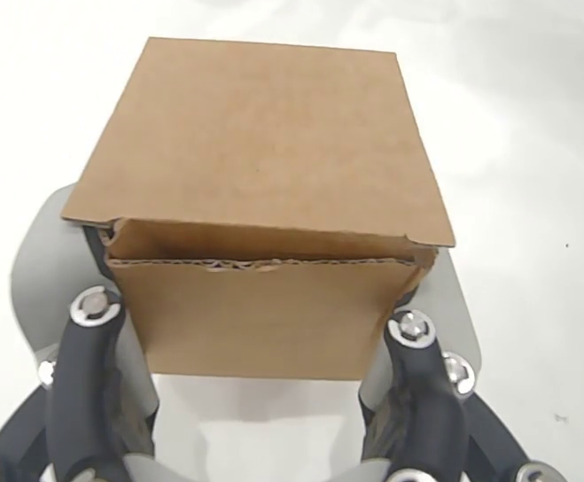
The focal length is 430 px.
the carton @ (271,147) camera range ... 104 mm.
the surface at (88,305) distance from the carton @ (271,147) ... 55 mm.
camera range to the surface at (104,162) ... 96 mm.
